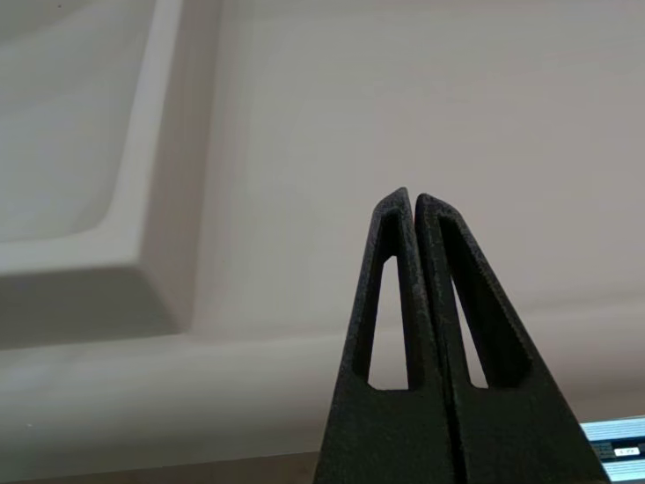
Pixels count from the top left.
[request] Can you tell how far the spot at (458, 137) is from the camera? A rough figure will do.
[reply] 32 cm.
[request] What's the camera's distance to the spot at (0, 191)? A rough figure will do.
[reply] 36 cm.
[request] Estimate depth: the spot at (7, 450). A rough figure will do.
[reply] 23 cm.
[request] What's nearer the camera in this picture, the spot at (156, 62) or the spot at (643, 45)?
[reply] The spot at (156, 62).
[request] please estimate depth for the spot at (175, 425)
A rough figure will do.
[reply] 23 cm.
[request] how far is the spot at (175, 425) from the spot at (643, 45) in real life
A rough figure will do.
[reply] 36 cm.
